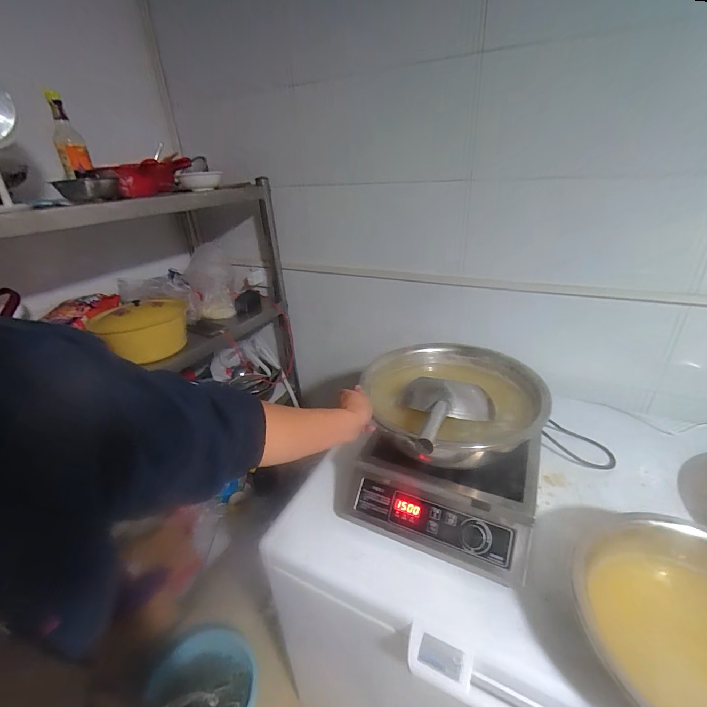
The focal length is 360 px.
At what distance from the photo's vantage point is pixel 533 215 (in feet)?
3.74

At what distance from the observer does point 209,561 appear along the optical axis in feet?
4.75

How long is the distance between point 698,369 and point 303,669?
5.894 feet

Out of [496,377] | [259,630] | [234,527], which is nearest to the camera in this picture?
[496,377]

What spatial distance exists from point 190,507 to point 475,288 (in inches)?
56.81

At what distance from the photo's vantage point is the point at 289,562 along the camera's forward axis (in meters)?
0.72

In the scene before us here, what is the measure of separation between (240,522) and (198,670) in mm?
497

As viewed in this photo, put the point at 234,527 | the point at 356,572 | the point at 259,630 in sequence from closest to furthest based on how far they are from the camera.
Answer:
the point at 356,572
the point at 259,630
the point at 234,527

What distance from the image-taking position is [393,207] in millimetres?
1261

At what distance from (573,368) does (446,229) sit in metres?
0.65

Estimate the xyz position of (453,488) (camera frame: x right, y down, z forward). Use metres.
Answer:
(0.194, 0.262, 0.694)

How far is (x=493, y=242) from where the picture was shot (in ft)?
4.27

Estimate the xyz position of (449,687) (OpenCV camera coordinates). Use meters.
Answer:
(0.149, 0.518, 0.555)

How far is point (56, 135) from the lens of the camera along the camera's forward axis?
898 mm

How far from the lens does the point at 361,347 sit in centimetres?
158.7

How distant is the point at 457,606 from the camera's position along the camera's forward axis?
62.9 cm

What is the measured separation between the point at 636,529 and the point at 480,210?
0.95 metres

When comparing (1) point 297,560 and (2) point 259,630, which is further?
(2) point 259,630

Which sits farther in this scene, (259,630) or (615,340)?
(259,630)

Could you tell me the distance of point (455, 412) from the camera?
2.287 feet

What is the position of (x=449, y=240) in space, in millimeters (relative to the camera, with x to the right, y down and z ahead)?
(363, -425, 1348)

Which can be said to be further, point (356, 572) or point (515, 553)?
point (356, 572)

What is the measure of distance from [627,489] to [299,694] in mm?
1224
